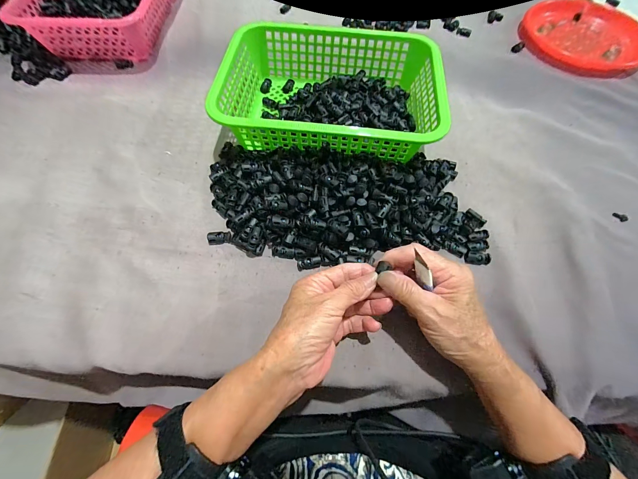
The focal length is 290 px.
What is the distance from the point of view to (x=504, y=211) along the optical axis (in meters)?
0.385

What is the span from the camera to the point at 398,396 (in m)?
0.314

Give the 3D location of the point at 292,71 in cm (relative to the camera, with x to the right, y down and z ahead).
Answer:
(-4.5, -28.3, 48.4)

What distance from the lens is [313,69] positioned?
47.8 centimetres

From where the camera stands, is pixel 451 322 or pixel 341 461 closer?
pixel 451 322

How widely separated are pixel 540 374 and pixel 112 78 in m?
0.749

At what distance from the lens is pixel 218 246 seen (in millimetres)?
352

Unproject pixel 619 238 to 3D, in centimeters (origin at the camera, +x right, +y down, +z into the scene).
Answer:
(38.8, -0.1, 37.1)

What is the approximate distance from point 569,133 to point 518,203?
204 mm

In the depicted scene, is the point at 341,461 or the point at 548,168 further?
the point at 548,168

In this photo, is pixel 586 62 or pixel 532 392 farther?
pixel 586 62

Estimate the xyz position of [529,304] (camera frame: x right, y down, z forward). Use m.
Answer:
(0.232, 0.072, 0.316)

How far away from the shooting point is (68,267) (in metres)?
0.334

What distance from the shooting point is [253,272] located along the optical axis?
0.337 metres

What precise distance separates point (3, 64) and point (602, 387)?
98.9 cm

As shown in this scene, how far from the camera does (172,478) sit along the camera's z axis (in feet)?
0.662

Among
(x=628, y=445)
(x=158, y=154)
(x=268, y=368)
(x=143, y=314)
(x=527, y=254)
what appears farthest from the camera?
(x=628, y=445)

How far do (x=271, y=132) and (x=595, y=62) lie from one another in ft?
2.207

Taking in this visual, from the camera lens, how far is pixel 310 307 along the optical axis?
0.238 meters

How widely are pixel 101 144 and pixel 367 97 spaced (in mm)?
398

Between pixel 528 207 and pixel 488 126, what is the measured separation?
0.538 ft

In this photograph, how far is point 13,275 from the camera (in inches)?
12.66

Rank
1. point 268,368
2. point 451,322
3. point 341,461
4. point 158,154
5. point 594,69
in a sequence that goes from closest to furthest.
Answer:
point 268,368, point 451,322, point 341,461, point 158,154, point 594,69
